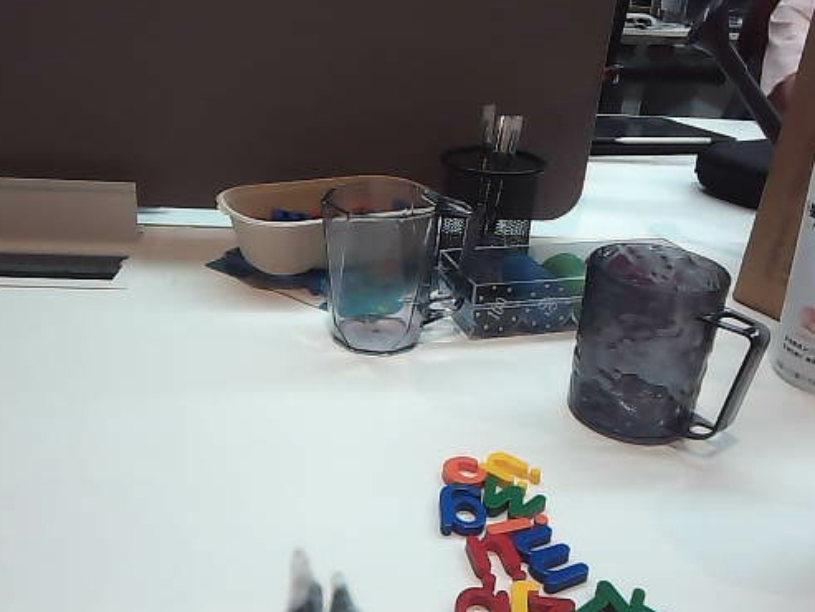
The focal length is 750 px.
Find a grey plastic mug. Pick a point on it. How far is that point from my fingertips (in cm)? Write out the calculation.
Where the fingertips would meet: at (324, 603), depth ≈ 9.6 cm
Grey plastic mug: at (650, 343), depth ≈ 41.9 cm
Forward = object depth - fingertip depth = 41.9 - 9.6 = 32.3 cm
Right of the fingertips ≈ 15.1 cm
Down from the fingertips ≈ -1.9 cm
Total distance = sqrt(forward^2 + right^2 + down^2) = sqrt(32.3^2 + 15.1^2 + (-1.9)^2) = 35.7 cm
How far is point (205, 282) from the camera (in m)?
0.619
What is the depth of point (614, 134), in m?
1.158
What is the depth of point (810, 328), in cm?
49.4
